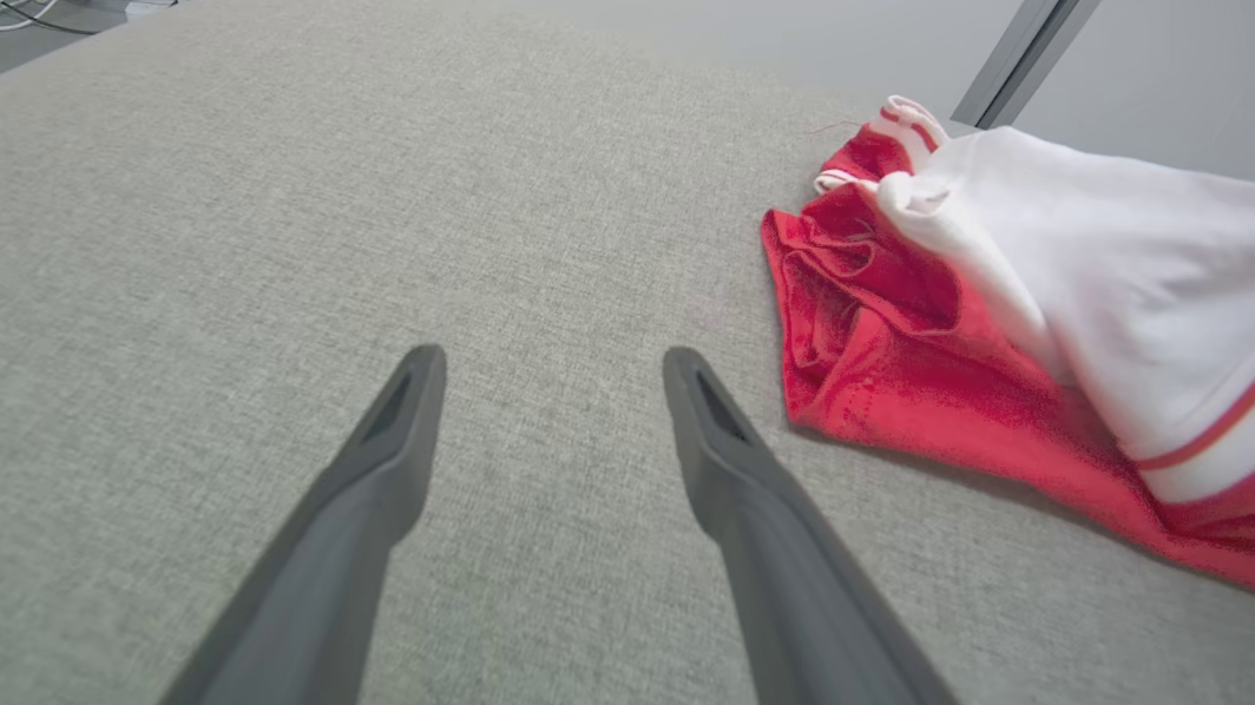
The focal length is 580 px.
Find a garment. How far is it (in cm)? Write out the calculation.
Location: (1029, 283)
Edge pixels: (1031, 484), (1107, 158)
Apparent size = √((1107 - 1031)² + (484 - 158)²) = 335 px
Actual size ≈ 9.0 cm
Depth = focal length × actual size / apparent size = 580 × 9.0 / 335 = 15.6 cm
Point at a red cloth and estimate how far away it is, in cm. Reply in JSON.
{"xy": [908, 380], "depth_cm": 15.8}
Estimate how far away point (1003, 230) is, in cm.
15.6
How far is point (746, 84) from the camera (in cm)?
35.0
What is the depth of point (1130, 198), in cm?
14.3
